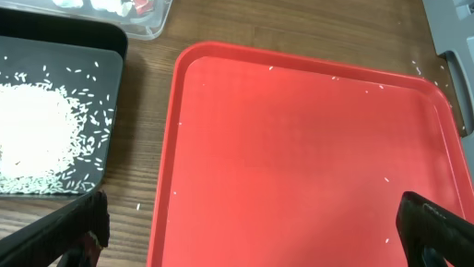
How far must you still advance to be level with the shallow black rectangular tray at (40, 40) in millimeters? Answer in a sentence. In the gripper's forward direction, the gap from the tips to the shallow black rectangular tray measures 260 mm.
